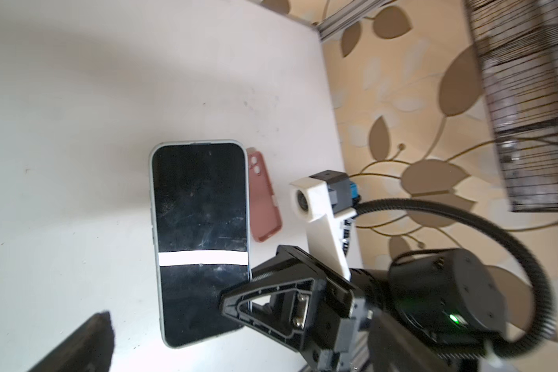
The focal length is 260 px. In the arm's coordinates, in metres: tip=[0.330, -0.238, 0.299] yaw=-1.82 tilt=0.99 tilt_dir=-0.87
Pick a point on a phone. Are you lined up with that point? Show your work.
Phone: pixel (199, 172)
Spot straight below the gripper: (77, 282)
Error right in the image ≈ 0.034 m
Error up in the image ≈ 0.083 m
Image right, in the arm's axes = (cos(yaw), sin(yaw)) = (cos(-1.82), sin(-1.82)) = (-0.247, -0.969)
Image up, in the arm's axes = (-sin(yaw), cos(yaw)) = (0.969, -0.247)
Move = error right * image right + error up * image up = 0.034 * (-0.247, -0.969) + 0.083 * (0.969, -0.247) = (0.072, -0.053) m
New position = tip + move = (0.330, -0.238) + (0.072, -0.053) = (0.402, -0.291) m
Distance to move = sqrt(0.072^2 + (-0.053)^2) = 0.089 m
Lined up (within 0.02 m)? 0.089 >= 0.02, so no
